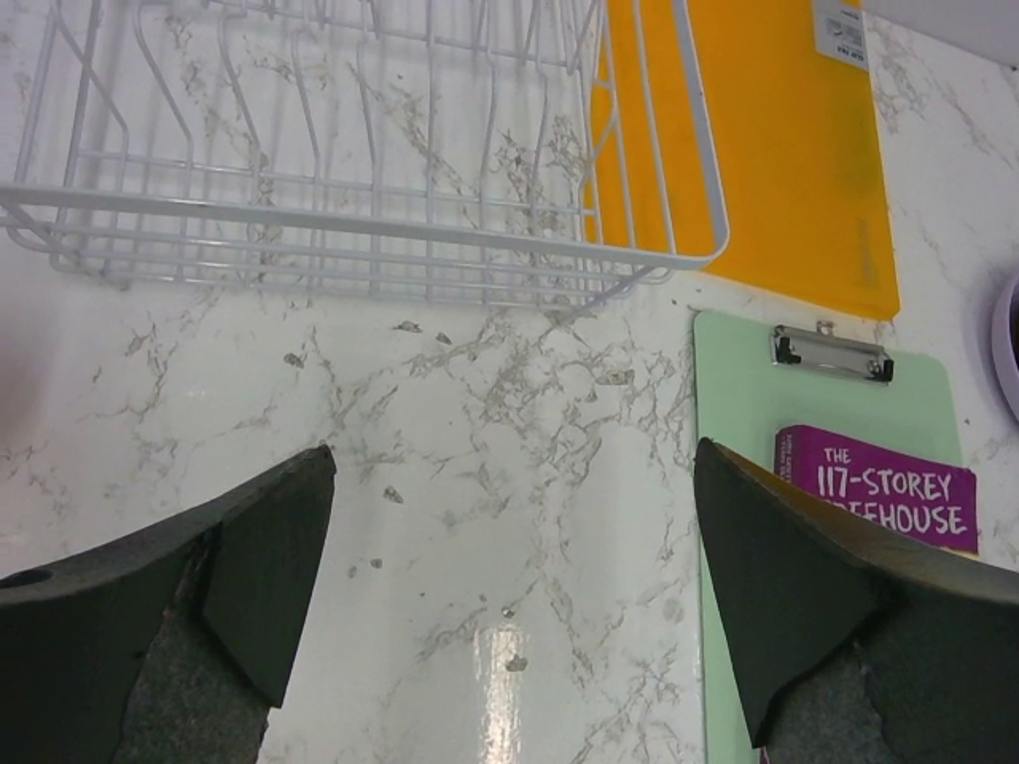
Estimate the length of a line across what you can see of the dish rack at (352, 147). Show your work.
Real size ≈ 33.6 cm
Opposite edges: (19, 154), (714, 154)
Apparent size = 714 − 19 = 695 px
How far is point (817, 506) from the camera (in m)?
0.10
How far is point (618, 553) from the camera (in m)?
0.34
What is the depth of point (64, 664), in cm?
6.2
